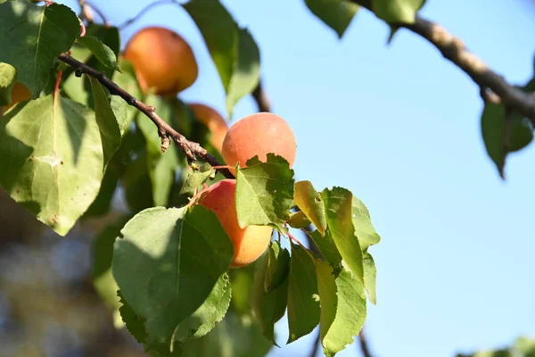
Query: How much length does the apricot at (229, 222) have, in cm? No need to be exact. Leave out the unit.
Result: 4
Query: Give the 3D distance separating the apricot tree branch at (149, 112) and the sunlit leaf at (302, 294). Answer in cm. No need to be exact. Leave out the unit.
Result: 13
